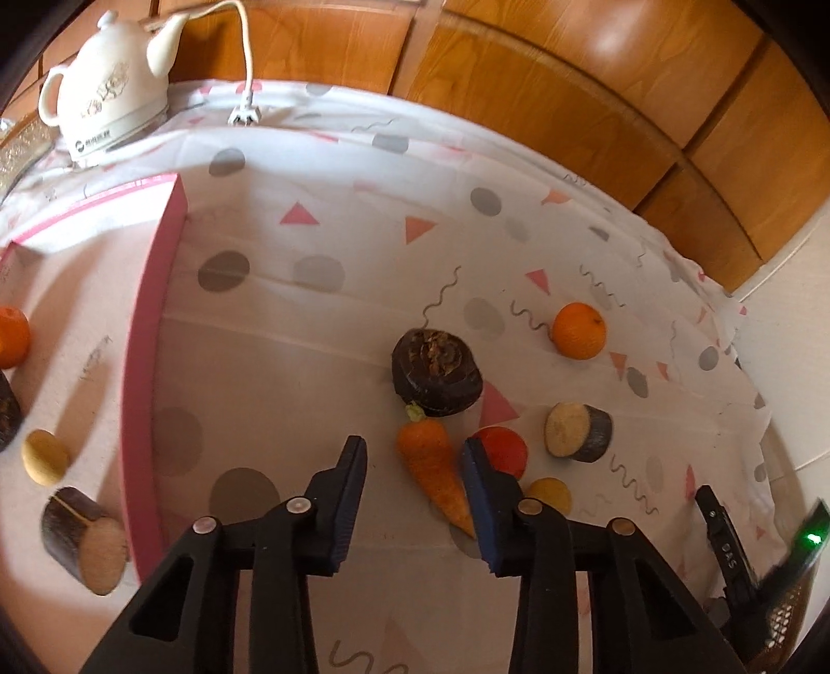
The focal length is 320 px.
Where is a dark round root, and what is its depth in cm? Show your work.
Position in the image: (436, 372)
Edge pixels: (391, 372), (480, 372)
Span in the image = 480 - 391 = 89 px
True span ~ 4.1 cm
Depth = focal length * true span / span in the image = 320 * 4.1 / 89 = 14.7 cm
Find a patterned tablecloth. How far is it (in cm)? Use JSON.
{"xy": [322, 363], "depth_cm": 14.2}
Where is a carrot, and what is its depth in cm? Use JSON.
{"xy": [436, 469], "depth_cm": 12.2}
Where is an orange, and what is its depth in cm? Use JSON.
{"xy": [579, 331], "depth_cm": 18.0}
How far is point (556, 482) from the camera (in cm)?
13.2
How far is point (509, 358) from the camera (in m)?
0.181
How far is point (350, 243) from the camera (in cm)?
18.2
